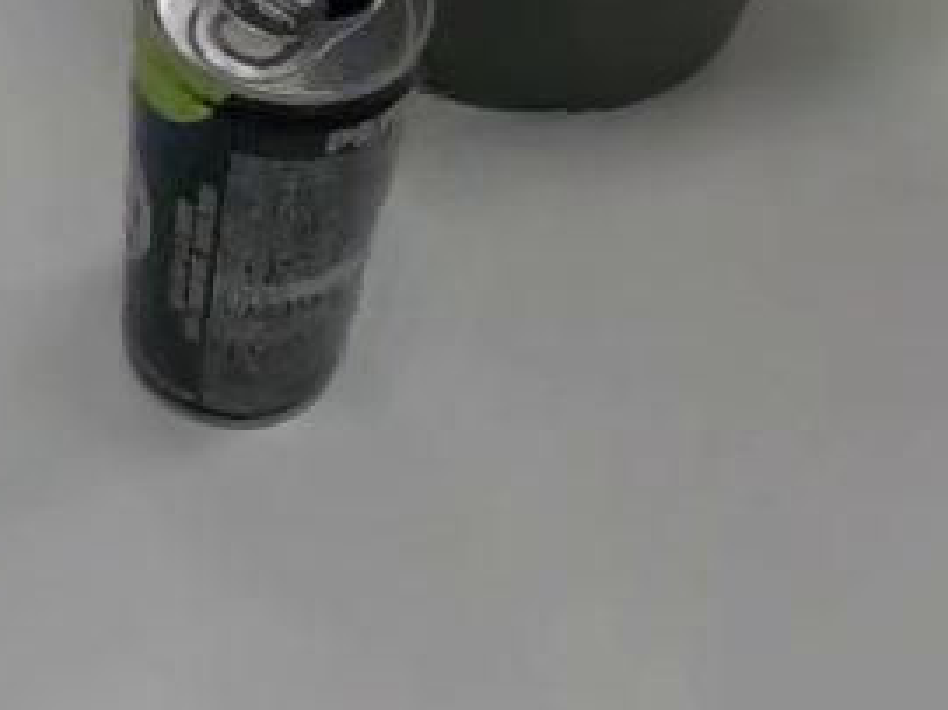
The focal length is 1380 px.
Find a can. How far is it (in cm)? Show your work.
Location: (271, 75)
Edges: (129, 150), (395, 164)
Apparent size = sqrt((395 - 129)^2 + (164 - 150)^2) = 266 px
Actual size ≈ 4.9 cm
Depth = focal length * actual size / apparent size = 1380 * 4.9 / 266 = 25.4 cm
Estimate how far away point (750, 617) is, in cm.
29.9
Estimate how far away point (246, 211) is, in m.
0.250
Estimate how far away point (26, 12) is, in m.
0.371
